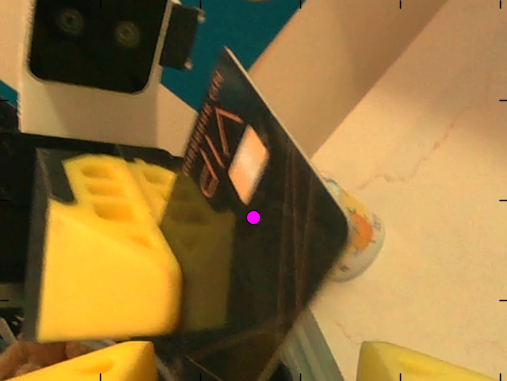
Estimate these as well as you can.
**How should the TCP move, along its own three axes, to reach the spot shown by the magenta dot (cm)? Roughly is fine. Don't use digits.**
zero centimetres left, three centimetres up, zero centimetres forward

